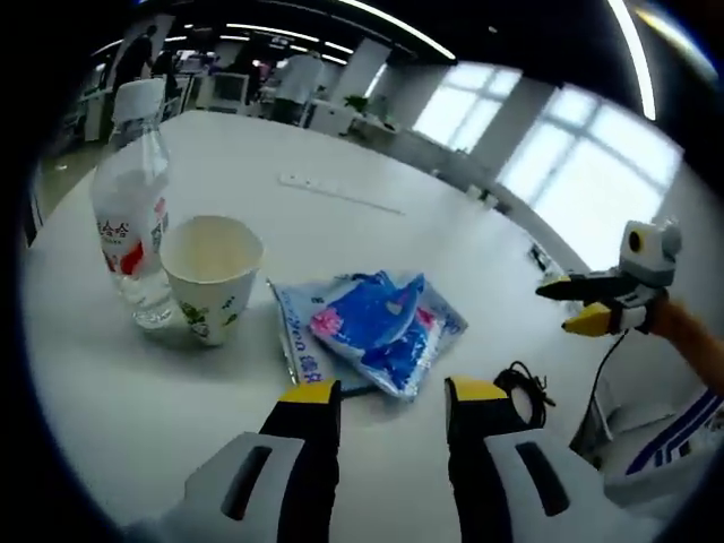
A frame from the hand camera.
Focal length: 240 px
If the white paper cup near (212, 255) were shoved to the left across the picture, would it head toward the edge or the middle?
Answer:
the edge
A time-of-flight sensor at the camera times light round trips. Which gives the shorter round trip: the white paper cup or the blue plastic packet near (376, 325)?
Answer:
the white paper cup
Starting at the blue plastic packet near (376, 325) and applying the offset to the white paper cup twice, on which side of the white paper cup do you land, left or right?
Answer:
left
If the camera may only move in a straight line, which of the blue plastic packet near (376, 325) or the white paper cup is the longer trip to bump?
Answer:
the blue plastic packet
